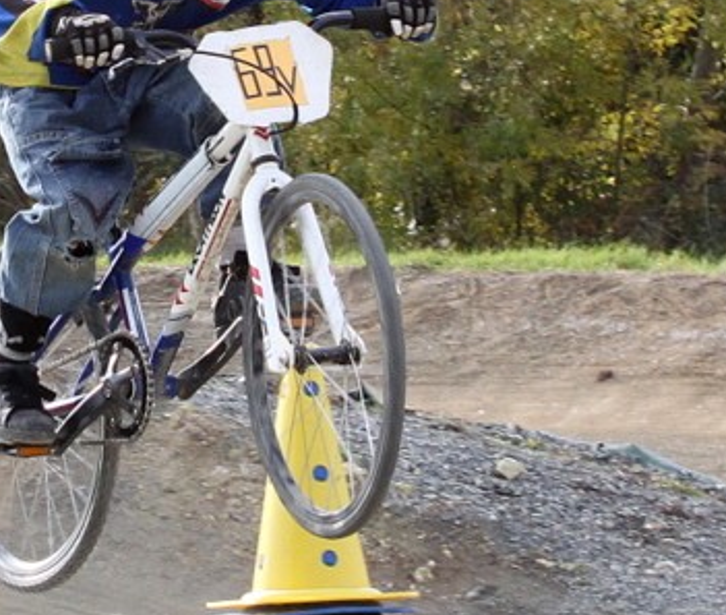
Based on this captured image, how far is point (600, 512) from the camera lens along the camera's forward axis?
20.3 metres

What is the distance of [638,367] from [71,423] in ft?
47.3

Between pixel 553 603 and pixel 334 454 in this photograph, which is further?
pixel 553 603

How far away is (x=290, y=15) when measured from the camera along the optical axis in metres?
38.1

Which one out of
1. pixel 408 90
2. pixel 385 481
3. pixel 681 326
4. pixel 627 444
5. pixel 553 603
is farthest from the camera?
pixel 408 90

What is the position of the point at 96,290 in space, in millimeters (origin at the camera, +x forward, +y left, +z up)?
(13944, 788, 49)

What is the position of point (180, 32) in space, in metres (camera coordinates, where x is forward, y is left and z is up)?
(13.76, 0.53, 0.80)

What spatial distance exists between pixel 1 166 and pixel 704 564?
2966 centimetres

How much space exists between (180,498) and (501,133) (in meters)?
19.0

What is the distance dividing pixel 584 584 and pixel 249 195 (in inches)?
253

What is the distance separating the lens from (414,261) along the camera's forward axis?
31.7 m

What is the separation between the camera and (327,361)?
12.4m

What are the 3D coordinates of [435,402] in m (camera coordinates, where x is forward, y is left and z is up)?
(27.42, -0.42, -0.55)

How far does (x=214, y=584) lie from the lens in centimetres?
1831

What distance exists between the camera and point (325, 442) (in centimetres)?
1287

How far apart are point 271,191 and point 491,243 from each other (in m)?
26.8

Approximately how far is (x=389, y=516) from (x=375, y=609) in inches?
201

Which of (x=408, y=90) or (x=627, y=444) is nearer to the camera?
(x=627, y=444)

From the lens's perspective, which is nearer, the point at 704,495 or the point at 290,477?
the point at 290,477

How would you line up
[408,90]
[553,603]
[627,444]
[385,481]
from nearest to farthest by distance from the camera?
[385,481]
[553,603]
[627,444]
[408,90]

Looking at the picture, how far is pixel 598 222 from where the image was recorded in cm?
4122

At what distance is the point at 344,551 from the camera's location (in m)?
14.4

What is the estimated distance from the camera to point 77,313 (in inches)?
555
